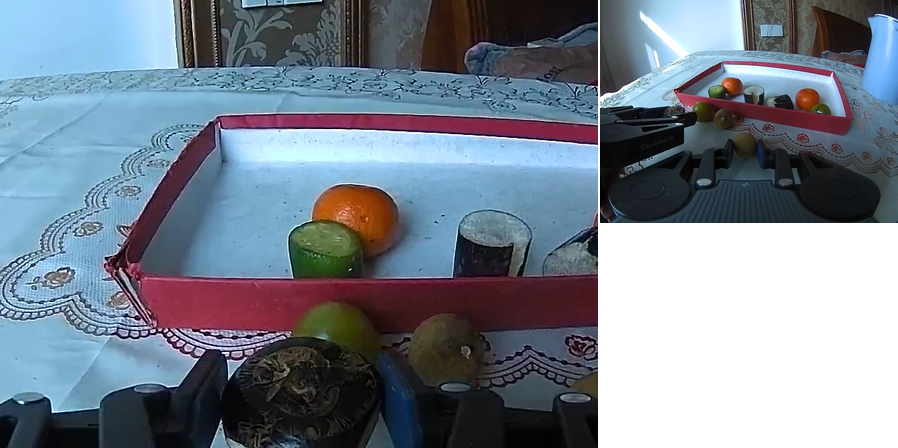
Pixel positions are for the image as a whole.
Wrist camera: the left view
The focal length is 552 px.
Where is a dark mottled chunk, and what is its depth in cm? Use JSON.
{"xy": [301, 407], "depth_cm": 13.0}
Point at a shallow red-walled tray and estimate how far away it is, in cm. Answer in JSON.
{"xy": [455, 304], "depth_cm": 21.4}
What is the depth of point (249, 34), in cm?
97.3
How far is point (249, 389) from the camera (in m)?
0.136
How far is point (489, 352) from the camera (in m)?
0.217
